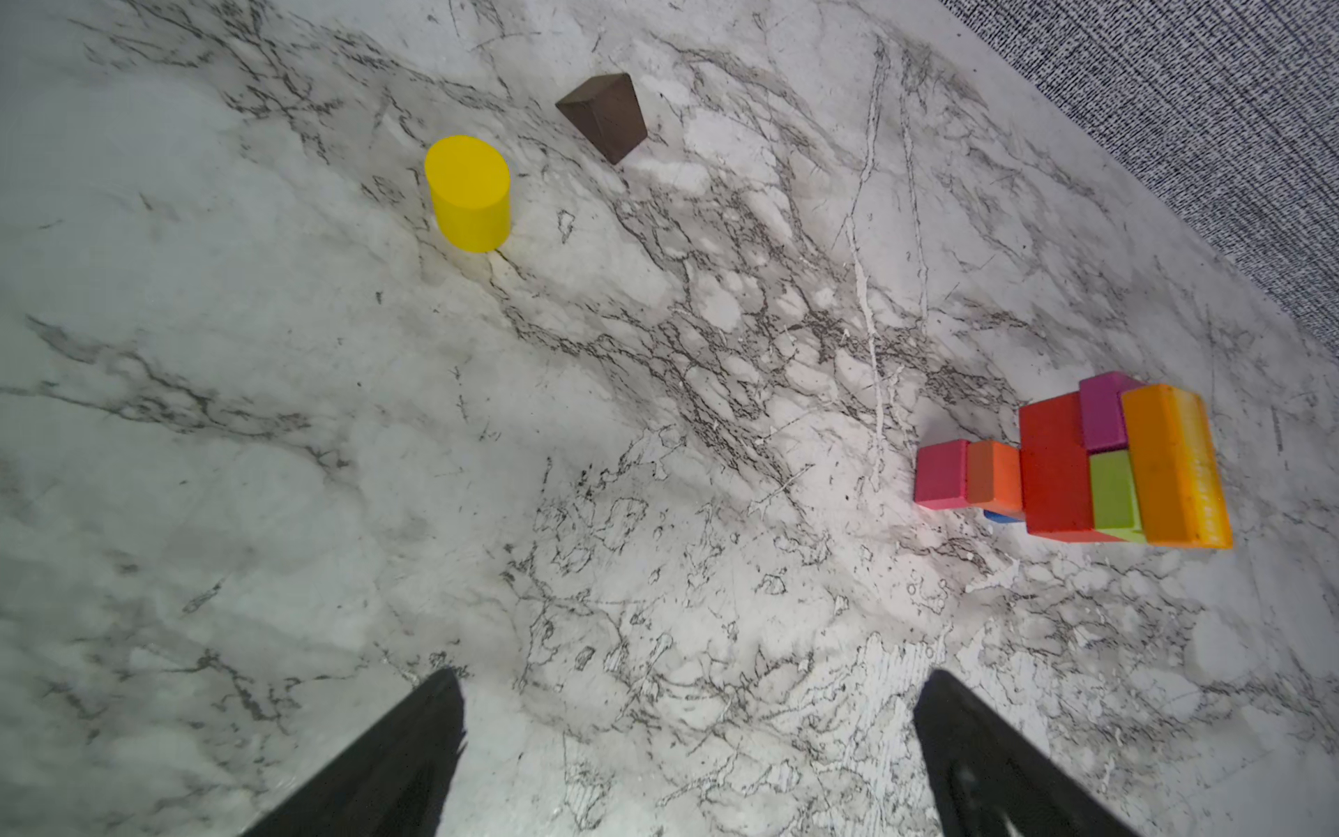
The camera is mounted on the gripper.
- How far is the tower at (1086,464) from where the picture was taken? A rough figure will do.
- About 202 mm
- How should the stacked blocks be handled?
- Gently, from the top piece down
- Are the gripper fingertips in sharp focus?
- No, they're blurry
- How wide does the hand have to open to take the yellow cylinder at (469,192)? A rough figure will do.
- About 29 mm
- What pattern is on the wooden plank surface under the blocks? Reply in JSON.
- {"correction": "the surface is not wooden planks; it looks like marble", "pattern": "dark veins on pale grey"}
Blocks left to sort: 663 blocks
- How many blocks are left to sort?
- 663 blocks
